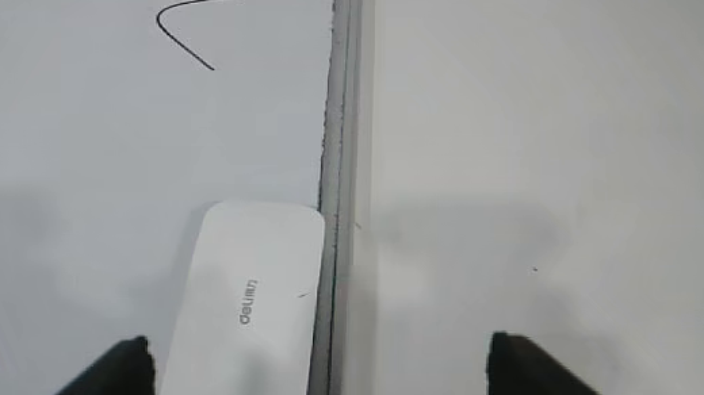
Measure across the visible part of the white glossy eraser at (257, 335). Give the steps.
Actual span: about 5.9 cm
Opposite edges: (176, 326), (312, 341)
Span in pixels = sqrt((312 - 176)^2 + (341 - 326)^2) = 137 px
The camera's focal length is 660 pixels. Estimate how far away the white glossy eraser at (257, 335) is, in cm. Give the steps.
Depth = focal length * actual span / span in pixels = 660 * 5.9 / 137 = 28.4 cm
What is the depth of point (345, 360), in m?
0.33
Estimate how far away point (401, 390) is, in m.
0.32
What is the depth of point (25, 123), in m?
0.41
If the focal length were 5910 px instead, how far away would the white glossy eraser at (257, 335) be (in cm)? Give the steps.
Depth = focal length * actual span / span in pixels = 5910 * 5.9 / 137 = 254.5 cm
